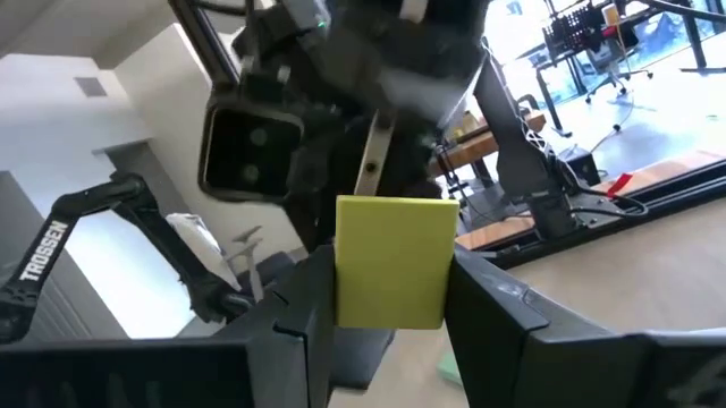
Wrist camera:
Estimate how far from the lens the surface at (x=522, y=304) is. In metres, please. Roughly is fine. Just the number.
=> 0.07
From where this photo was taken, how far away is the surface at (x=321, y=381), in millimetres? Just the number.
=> 78
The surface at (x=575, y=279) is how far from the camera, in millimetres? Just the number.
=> 471
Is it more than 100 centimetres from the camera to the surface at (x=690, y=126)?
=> Yes
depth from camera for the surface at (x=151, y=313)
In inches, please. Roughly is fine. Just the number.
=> 117
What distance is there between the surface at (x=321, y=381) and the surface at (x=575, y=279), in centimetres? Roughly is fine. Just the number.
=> 49
